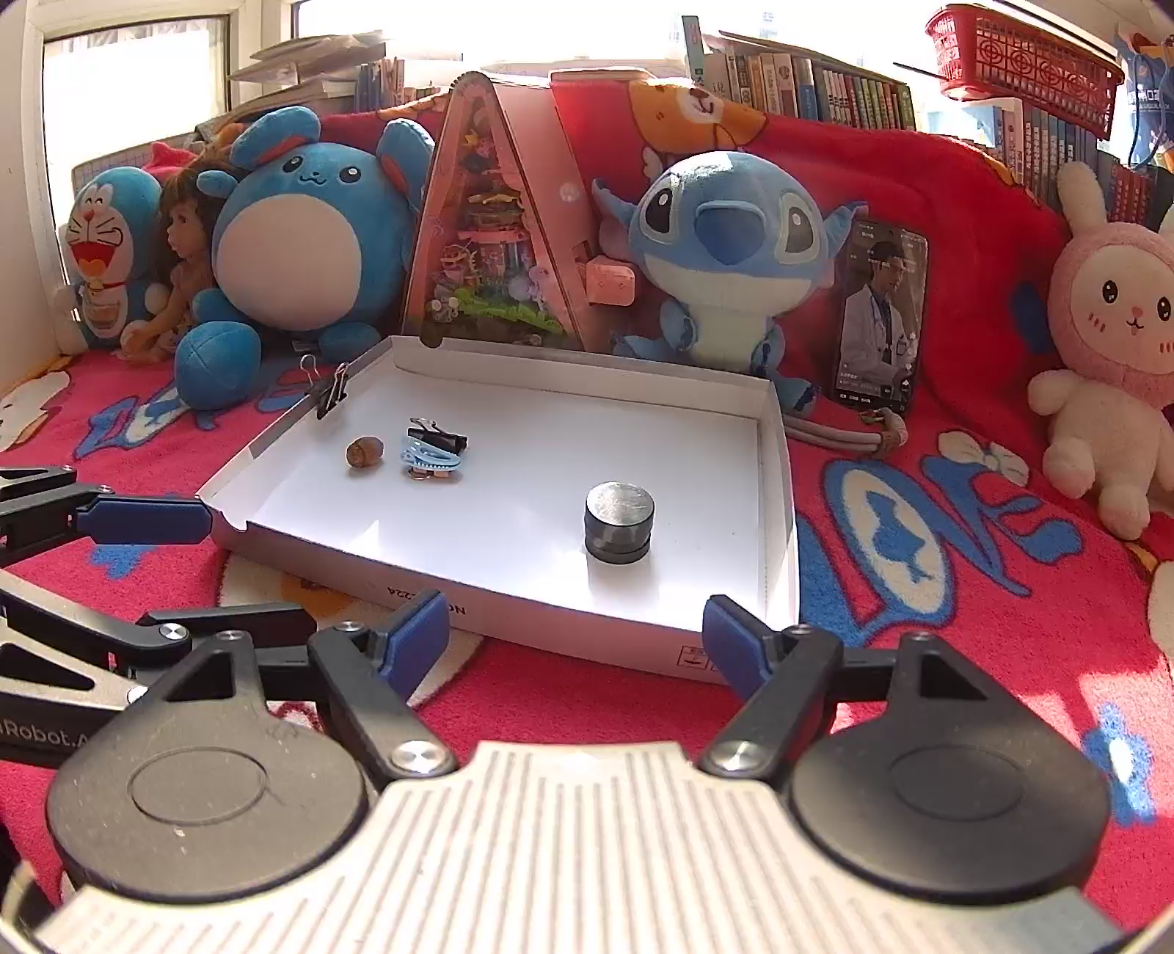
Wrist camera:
narrower than 5 centimeters, the black round puck at (617, 518)? Write 1 for yes and 0 for no.

1

How far back from the lens is the brown nut at (365, 452)?

~31.7 centimeters

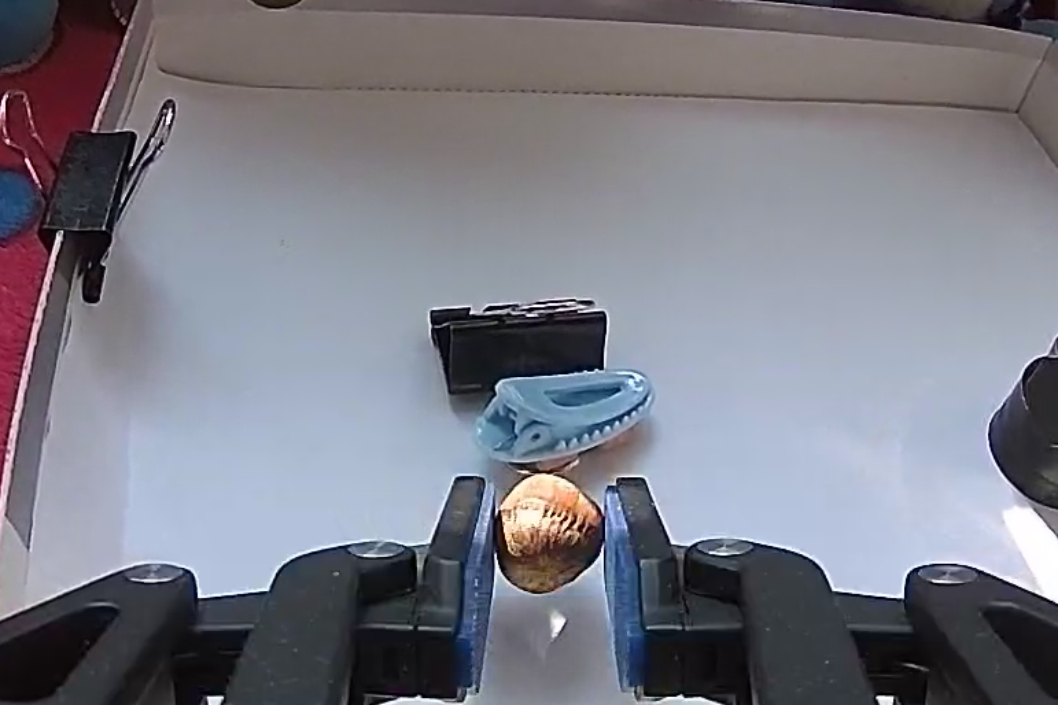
How far back from the lens is the white tray at (832, 224)?

~27.7 centimeters

